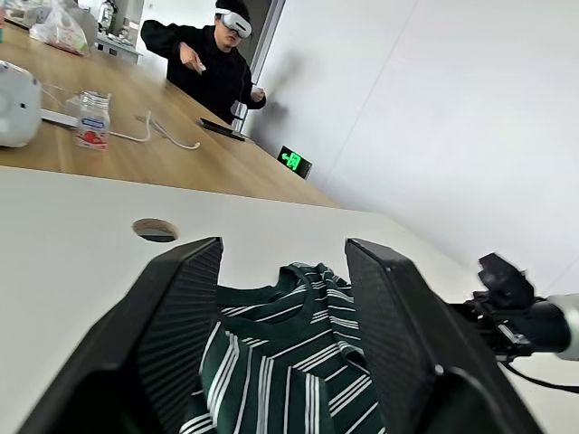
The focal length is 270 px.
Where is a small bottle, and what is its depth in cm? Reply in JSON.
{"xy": [93, 127], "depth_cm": 40.5}
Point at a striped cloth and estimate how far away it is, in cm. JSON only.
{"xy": [284, 371], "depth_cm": 21.3}
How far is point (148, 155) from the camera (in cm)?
49.2
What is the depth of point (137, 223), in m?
0.304
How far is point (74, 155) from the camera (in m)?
0.376
